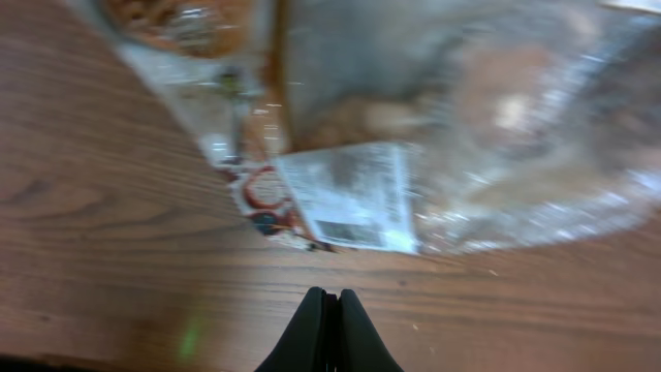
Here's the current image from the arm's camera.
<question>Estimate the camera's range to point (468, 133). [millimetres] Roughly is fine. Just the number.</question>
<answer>99</answer>
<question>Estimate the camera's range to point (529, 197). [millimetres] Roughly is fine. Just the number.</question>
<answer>106</answer>
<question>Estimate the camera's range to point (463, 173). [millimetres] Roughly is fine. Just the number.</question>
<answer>105</answer>
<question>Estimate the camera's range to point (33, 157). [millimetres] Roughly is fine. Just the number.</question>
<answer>145</answer>
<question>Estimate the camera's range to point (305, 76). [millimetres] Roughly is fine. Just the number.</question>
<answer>93</answer>
